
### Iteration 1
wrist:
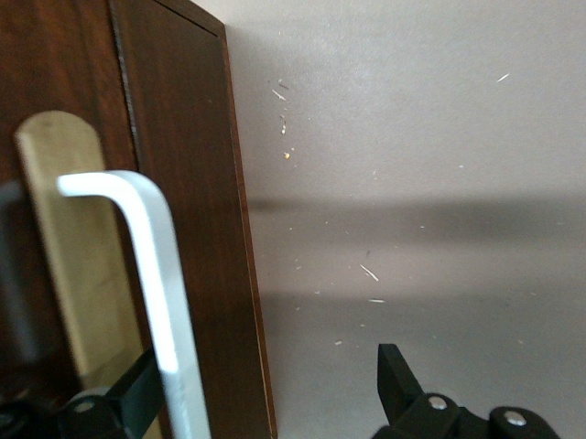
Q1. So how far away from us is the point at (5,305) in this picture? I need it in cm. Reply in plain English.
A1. Roughly 10.1 cm.

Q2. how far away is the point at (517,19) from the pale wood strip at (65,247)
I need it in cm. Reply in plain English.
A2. About 25.4 cm.

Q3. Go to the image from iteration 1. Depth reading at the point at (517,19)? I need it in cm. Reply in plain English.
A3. About 20.2 cm from the camera.

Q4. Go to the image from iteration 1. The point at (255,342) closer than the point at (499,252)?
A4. nope


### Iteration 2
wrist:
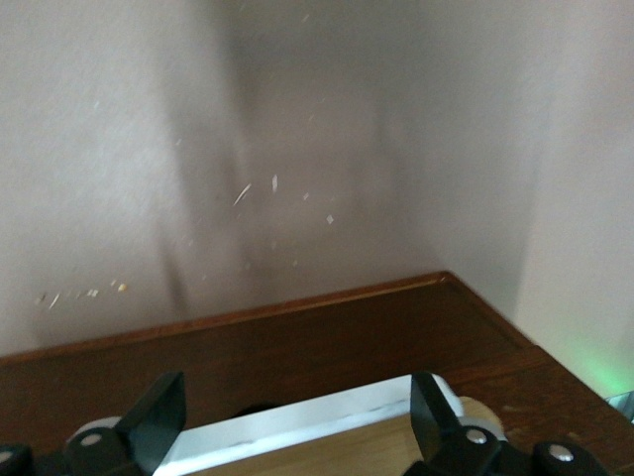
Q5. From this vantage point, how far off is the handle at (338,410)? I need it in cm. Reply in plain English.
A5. I'd estimate 16.2 cm.

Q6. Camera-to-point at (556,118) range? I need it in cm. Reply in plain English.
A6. The depth is 29.7 cm.

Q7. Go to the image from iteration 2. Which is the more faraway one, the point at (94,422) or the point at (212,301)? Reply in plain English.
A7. It's the point at (212,301).

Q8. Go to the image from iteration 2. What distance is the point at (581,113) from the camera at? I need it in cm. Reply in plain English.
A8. That's 30.1 cm.

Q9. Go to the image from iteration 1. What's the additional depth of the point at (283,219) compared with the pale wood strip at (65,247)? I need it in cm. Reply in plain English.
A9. My estimate is 15.1 cm.

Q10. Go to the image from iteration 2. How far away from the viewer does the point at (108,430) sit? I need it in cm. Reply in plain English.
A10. It's 11.2 cm away.

